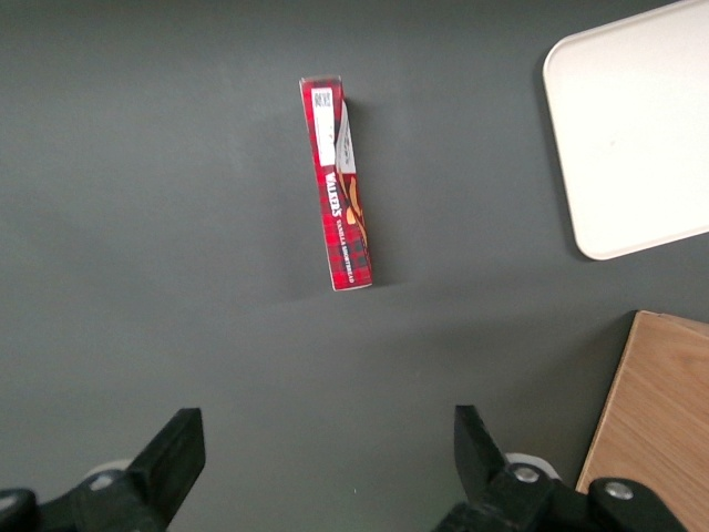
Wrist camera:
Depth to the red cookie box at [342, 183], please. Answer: 17.2 in
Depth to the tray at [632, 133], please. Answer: 20.1 in
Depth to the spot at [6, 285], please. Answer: 22.1 in
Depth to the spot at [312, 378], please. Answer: 22.7 in
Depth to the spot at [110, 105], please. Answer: 20.4 in
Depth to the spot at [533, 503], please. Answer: 3.6 in
